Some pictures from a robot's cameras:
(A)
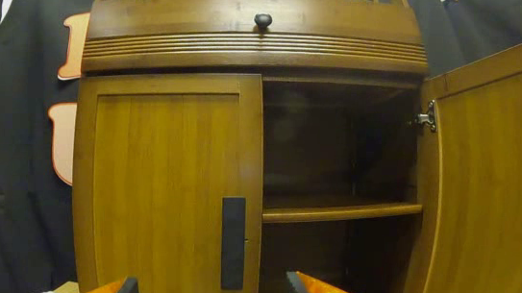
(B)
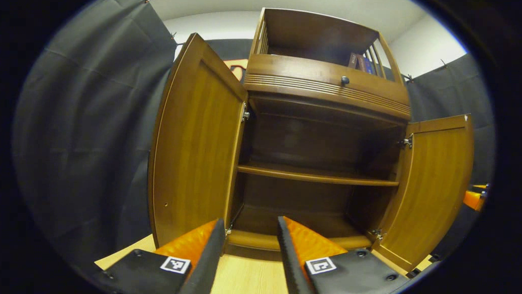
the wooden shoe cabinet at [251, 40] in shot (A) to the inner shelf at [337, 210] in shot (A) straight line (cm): 33
